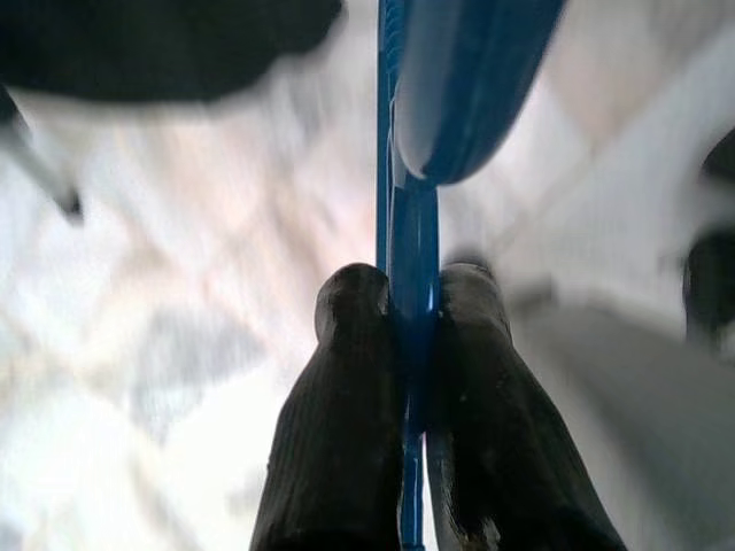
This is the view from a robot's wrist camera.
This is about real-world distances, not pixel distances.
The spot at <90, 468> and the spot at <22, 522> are 18 centimeters apart.
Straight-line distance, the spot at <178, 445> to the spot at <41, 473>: 27 centimeters.
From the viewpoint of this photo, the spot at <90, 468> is 75 centimeters away.
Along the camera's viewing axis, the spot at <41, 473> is 77 centimeters out.
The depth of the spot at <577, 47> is 55 centimeters.
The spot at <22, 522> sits 79 centimeters from the camera.
